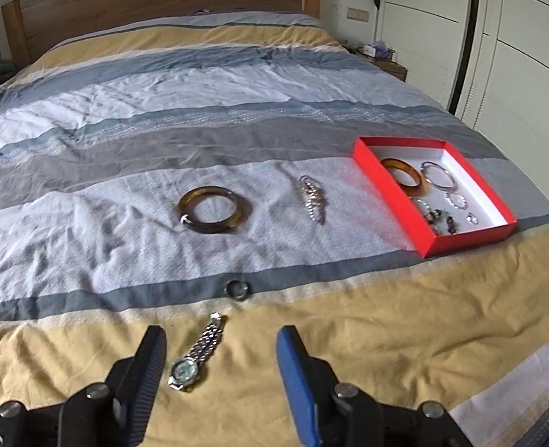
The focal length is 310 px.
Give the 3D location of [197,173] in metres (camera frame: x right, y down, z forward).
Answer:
(-0.100, -0.068, 0.390)

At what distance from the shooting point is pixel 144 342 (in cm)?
9.2

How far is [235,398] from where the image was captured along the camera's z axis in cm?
19.8

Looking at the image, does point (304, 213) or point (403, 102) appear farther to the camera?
point (403, 102)

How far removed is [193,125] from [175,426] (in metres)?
0.473

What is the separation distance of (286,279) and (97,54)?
1294 millimetres

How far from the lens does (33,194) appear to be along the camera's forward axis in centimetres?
34.5

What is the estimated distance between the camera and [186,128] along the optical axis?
502 millimetres

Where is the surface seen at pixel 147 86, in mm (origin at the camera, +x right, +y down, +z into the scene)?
(-317, -369, 692)

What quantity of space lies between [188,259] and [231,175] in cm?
14.9

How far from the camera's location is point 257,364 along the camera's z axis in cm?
22.2

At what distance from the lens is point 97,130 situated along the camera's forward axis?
1.626 ft

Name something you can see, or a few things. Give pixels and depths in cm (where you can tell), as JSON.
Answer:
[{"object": "watch", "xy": [197, 356], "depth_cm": 21.9}, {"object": "bedspread", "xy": [28, 197], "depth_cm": 33.9}, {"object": "ring", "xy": [237, 289]}, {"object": "chain", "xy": [312, 198]}, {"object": "red box", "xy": [469, 242], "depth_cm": 33.6}, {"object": "bangle", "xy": [213, 216]}]

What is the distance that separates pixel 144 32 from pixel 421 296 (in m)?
1.424

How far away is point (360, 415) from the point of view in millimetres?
65

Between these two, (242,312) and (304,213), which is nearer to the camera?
(242,312)

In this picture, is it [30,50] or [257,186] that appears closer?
[257,186]

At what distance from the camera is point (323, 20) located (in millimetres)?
1672
